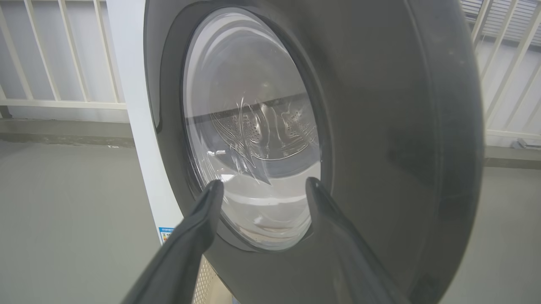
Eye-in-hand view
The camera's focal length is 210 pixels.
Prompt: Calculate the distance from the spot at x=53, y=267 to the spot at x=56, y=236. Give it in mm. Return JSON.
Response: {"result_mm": 130}

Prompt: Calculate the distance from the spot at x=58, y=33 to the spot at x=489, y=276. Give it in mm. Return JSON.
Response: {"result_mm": 1982}

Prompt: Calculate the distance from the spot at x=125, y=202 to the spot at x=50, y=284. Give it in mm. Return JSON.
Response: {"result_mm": 335}

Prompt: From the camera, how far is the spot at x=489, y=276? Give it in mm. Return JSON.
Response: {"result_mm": 610}

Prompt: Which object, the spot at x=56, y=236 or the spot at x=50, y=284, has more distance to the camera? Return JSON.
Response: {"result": "spot at x=56, y=236"}

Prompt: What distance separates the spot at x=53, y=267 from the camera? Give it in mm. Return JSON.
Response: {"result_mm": 538}

